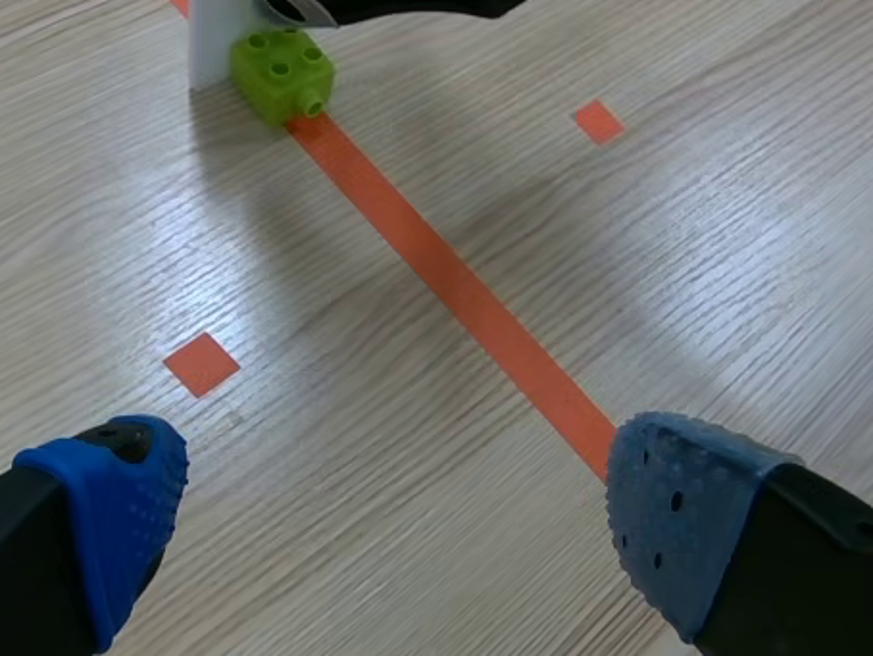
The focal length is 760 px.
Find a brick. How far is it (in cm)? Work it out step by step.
Pixel: (283, 75)
Edge pixels: (251, 33), (314, 114)
Span in pixels = sqrt((314 - 251)^2 + (114 - 33)^2) = 103 px
Actual span ≈ 4.0 cm
Depth = focal length * actual span / span in pixels = 760 * 4.0 / 103 = 29.5 cm
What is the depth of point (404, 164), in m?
0.32
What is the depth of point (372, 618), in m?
0.25
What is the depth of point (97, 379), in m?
0.27
